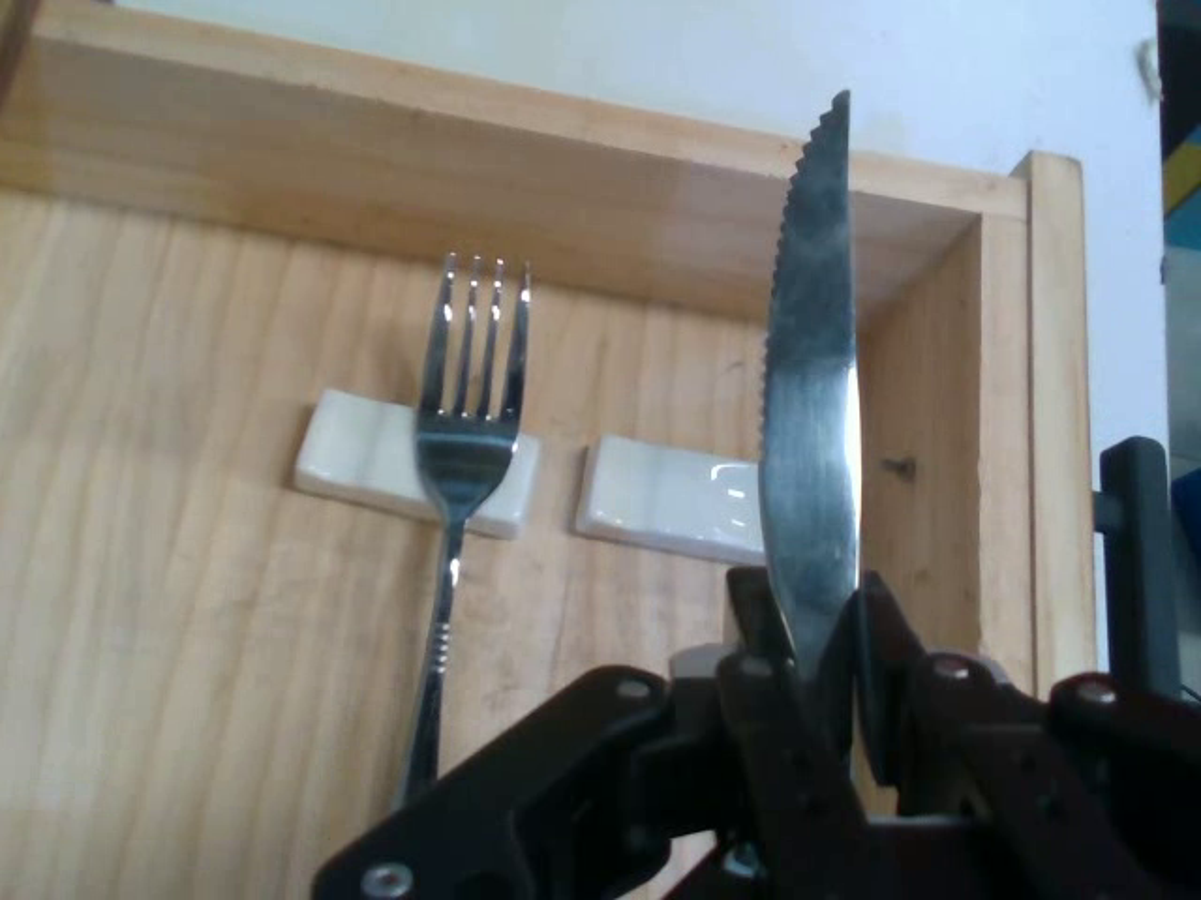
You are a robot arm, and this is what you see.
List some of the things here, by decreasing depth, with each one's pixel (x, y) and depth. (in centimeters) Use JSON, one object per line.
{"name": "wooden drawer", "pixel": [207, 231], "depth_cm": 39.9}
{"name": "silver fork", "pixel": [462, 456], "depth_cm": 35.8}

